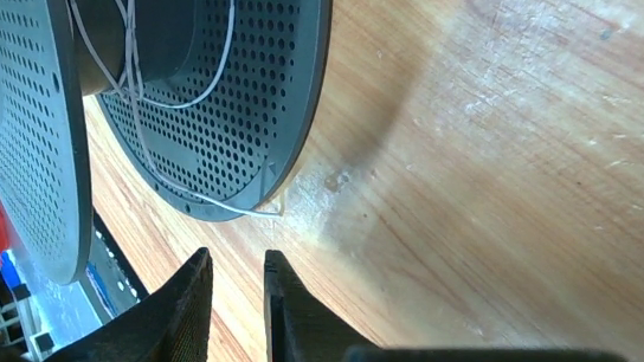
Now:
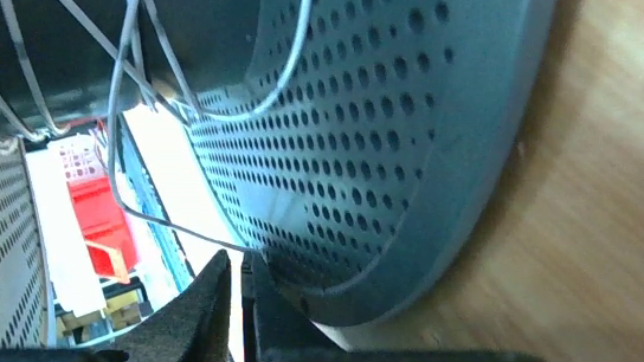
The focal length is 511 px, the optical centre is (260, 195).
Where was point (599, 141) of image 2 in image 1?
[409, 44]
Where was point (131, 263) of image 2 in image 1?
[5, 246]
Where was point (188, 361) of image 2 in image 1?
on the gripper
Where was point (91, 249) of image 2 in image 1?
out of view
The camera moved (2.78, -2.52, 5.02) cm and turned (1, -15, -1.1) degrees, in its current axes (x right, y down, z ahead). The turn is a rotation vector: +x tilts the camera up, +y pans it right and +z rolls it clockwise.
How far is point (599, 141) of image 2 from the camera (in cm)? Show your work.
Match in image 1: (409, 44)
Lens distortion: small
Corrected for the turn = (409, 44) rotated by (-1, 15, 1.1) degrees = (572, 40)
Shift in y = 40 − 141 = -101 px
Pixels from centre = 40 − 195 = -155 px
Depth = (focal length × move down − pixels from centre × move ahead) ÷ shift = (511 × (-2.52) − (-155) × 5.02) ÷ (-101) = (-1287.72 − (-778.1)) ÷ (-101) = -509.62 ÷ (-101) = 5.0 cm
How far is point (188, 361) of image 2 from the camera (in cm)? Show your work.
Match in image 1: it moves with the camera, so can't triangulate
Depth by eye ≈ 7.1 cm
